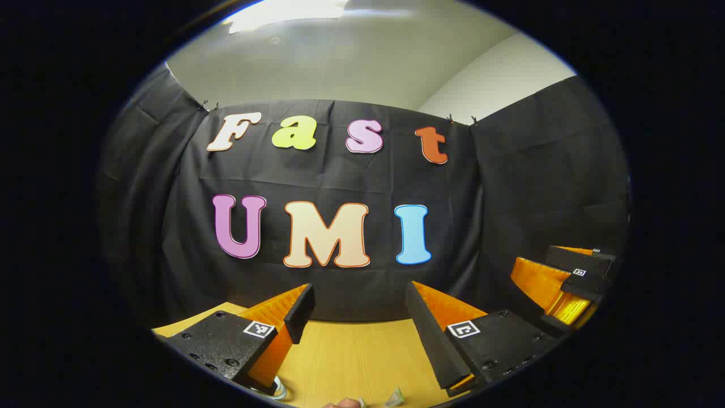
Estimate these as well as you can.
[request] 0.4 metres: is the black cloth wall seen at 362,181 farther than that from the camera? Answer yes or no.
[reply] Yes.
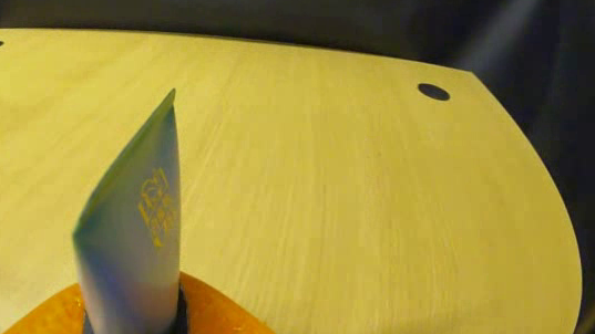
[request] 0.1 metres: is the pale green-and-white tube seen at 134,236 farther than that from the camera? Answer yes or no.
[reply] No.
